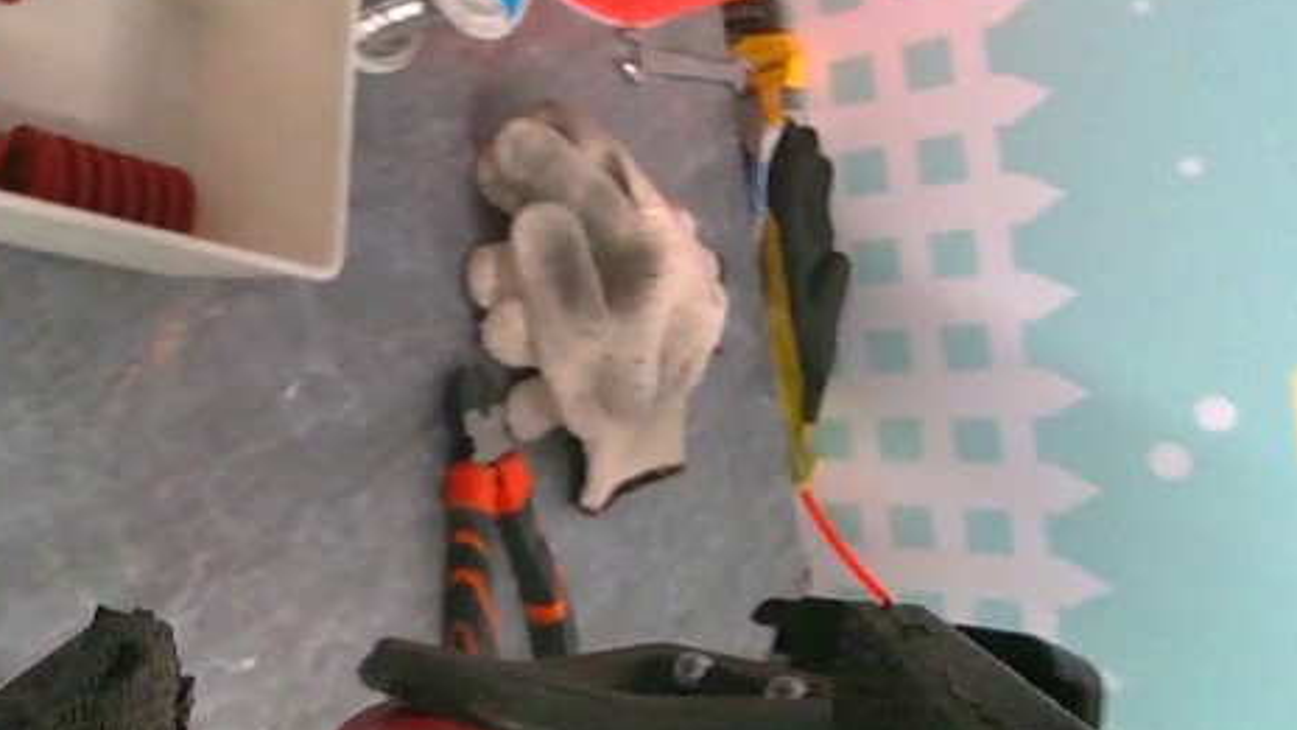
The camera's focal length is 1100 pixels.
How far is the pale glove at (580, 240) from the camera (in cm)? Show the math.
True span ≈ 18.2 cm
Endpoints: (538, 109), (656, 476)
Apparent span = √((656 - 538)² + (476 - 109)²) = 386 px
Depth = focal length × true span / apparent span = 1100 × 18.2 / 386 = 51.9 cm
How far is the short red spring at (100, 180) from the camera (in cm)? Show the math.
True span ≈ 5.7 cm
Endpoints: (7, 154), (196, 207)
Apparent span = √((196 - 7)² + (207 - 154)²) = 196 px
Depth = focal length × true span / apparent span = 1100 × 5.7 / 196 = 32.0 cm
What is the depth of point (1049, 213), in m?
0.657
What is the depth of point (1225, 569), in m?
0.638
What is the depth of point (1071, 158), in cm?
64.4
